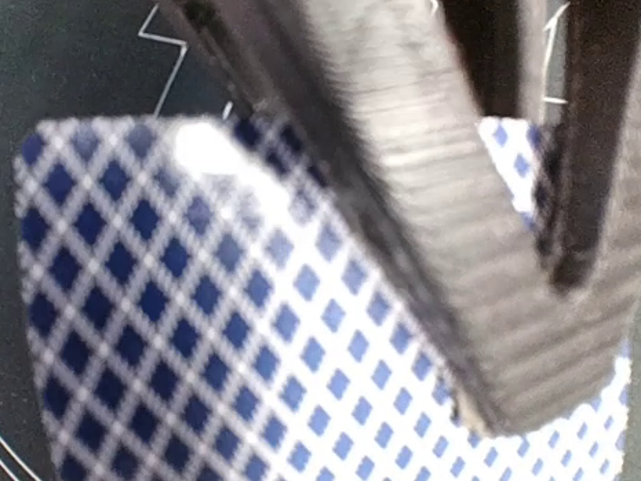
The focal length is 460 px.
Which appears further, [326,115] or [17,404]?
[17,404]

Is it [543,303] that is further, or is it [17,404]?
[17,404]

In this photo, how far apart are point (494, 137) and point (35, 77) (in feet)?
0.480

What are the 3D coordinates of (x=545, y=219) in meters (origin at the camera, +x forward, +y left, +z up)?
(0.044, -0.023, 0.002)

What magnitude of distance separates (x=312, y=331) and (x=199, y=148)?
0.68 inches

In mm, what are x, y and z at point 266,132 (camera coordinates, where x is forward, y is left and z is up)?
(37, 4, 9)

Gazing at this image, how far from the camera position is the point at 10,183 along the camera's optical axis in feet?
0.397

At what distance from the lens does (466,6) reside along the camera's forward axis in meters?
0.066

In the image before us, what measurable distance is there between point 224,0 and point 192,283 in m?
0.023

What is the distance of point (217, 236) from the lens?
0.036 m

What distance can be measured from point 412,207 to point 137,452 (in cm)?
3.0

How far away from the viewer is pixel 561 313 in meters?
0.039

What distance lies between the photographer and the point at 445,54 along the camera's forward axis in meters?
0.028

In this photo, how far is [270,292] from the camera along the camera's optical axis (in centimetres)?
3.7

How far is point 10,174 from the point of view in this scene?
0.399 feet

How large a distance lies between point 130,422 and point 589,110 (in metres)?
0.050

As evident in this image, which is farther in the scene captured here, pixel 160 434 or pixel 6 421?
pixel 6 421

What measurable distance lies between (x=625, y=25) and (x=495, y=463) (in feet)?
0.152

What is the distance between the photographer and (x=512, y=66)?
6.0 centimetres

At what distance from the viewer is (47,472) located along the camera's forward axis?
0.105 m

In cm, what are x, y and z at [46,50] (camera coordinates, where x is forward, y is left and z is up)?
(12.9, 9.2, 6.5)
